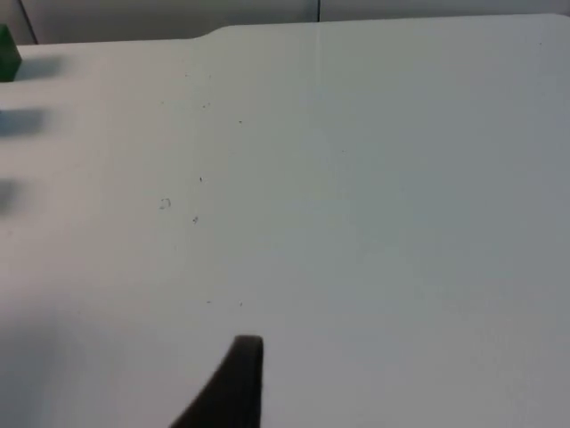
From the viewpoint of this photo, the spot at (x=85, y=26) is 77 cm away.
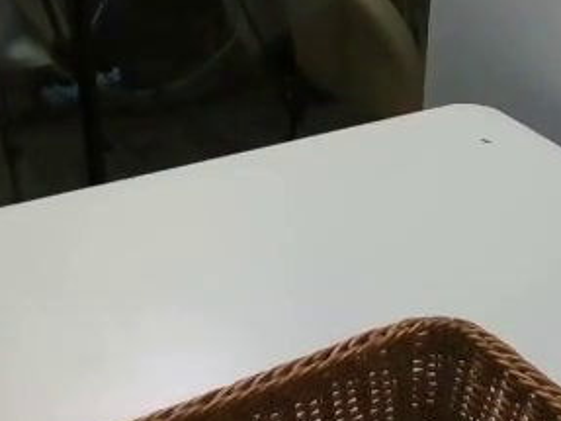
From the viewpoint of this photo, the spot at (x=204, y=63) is 304 cm away.
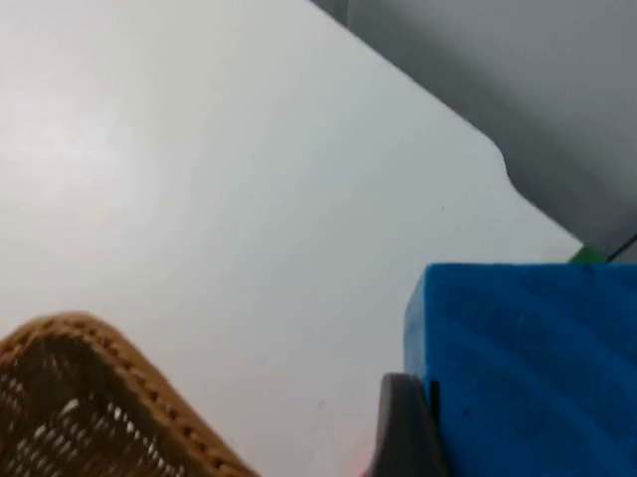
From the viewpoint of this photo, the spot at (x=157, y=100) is 56 cm away.
